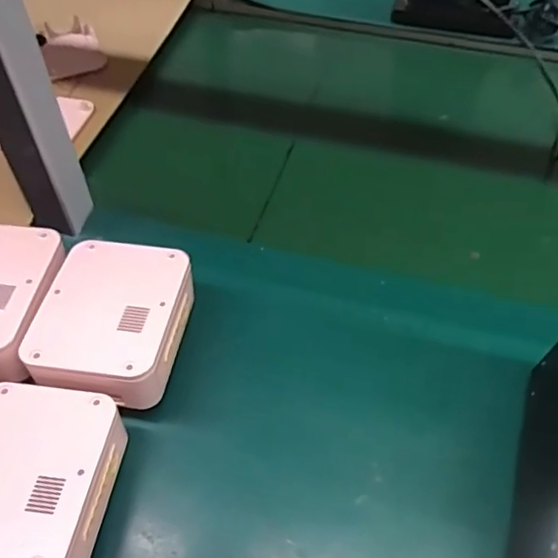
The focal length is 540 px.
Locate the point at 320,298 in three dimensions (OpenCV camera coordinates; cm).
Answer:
(3.4, 2.1, 46.7)

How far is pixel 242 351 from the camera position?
440 millimetres

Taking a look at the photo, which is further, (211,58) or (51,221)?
(211,58)

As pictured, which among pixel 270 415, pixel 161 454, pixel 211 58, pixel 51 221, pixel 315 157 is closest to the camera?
pixel 161 454

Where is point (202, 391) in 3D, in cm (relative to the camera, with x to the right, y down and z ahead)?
(-6.2, 9.2, 42.2)

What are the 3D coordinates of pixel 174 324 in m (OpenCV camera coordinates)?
(-0.080, 0.037, 0.410)

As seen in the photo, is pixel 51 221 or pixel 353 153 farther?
pixel 353 153

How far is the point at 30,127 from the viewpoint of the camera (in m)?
0.43

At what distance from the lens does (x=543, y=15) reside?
73.1 cm

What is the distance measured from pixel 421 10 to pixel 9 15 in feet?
1.76

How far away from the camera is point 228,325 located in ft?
1.45

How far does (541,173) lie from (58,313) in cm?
51.3

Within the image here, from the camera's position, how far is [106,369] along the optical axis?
0.36 m

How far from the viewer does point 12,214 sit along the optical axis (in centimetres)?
63.1

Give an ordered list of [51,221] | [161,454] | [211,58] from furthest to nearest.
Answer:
[211,58] > [51,221] > [161,454]

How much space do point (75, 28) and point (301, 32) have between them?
0.32 metres

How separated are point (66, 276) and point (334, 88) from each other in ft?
1.83

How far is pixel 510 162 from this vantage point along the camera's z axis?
2.102 feet

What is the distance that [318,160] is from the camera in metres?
0.61

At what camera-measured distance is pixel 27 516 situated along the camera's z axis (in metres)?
0.31

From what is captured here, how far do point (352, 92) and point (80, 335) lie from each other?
2.010 feet

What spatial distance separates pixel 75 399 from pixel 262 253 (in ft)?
0.69
